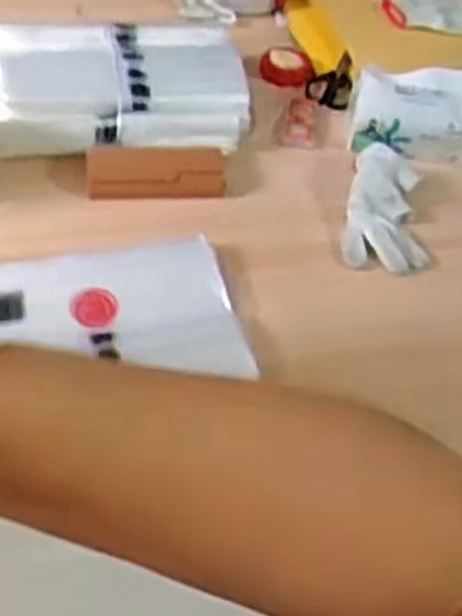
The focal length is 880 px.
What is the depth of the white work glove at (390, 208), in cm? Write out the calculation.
Edge pixels: (386, 145), (386, 270)
Physical size: about 13.8 cm
Size in pixels = 270 - 145 = 125 px
Distance from the camera = focal length * physical size / size in pixels = 880 * 13.8 / 125 = 97.2 cm
